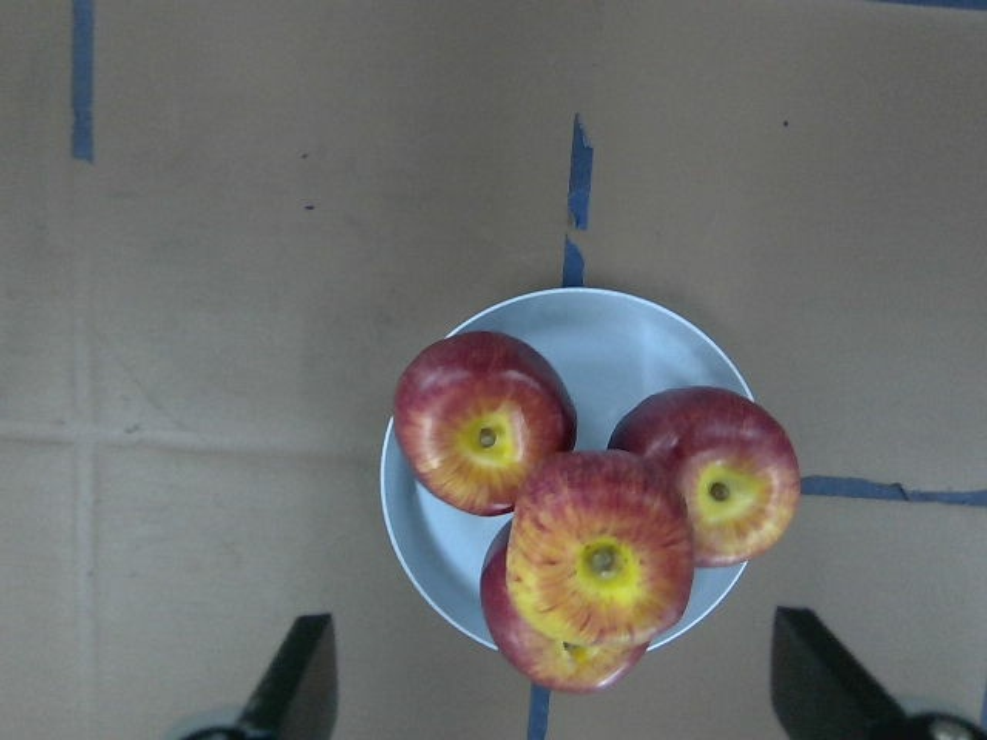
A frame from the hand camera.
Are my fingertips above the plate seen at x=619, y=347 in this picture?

no

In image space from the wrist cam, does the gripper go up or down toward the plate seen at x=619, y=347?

up

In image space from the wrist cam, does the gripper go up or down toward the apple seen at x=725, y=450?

up

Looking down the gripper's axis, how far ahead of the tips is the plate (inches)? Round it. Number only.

7

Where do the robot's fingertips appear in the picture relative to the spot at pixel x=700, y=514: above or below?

below

